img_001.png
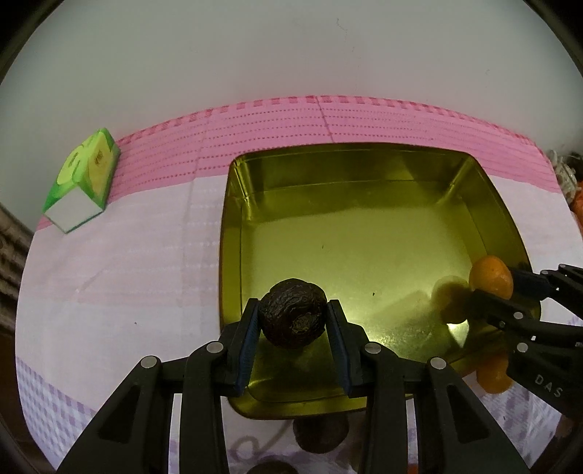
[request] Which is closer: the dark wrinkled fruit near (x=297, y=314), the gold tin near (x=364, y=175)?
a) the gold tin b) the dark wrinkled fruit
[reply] b
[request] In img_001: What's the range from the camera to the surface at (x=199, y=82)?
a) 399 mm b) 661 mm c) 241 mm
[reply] c
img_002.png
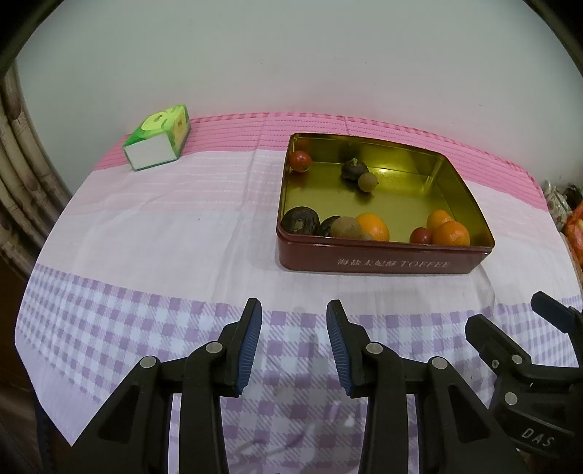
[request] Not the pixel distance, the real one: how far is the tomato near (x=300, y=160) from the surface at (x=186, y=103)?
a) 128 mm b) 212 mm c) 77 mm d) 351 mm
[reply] d
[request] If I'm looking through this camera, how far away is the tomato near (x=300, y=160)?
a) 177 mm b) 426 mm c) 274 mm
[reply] c
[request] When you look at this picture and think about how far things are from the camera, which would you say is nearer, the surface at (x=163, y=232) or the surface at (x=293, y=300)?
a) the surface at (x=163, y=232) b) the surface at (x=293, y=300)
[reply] b
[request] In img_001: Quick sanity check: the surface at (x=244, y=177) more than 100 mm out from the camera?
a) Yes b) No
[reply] a
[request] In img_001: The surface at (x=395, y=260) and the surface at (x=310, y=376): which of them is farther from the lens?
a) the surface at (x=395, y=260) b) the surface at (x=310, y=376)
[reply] a
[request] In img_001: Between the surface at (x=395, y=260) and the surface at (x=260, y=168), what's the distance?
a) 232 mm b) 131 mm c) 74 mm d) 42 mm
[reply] b
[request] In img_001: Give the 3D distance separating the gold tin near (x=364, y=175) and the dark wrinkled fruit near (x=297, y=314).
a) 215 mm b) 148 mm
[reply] b
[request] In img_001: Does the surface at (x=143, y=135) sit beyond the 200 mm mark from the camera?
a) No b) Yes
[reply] b
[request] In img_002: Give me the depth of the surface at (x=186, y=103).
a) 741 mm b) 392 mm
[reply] b
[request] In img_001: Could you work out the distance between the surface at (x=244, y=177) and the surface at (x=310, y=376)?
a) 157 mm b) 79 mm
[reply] a
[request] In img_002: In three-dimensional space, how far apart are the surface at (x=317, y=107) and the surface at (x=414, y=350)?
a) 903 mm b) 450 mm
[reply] b
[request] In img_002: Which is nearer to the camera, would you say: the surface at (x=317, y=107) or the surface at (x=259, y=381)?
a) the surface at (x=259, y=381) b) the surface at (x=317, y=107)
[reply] a
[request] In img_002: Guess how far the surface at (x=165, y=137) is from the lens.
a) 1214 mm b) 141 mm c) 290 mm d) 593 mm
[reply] c
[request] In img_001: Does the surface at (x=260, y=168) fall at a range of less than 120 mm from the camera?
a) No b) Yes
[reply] a
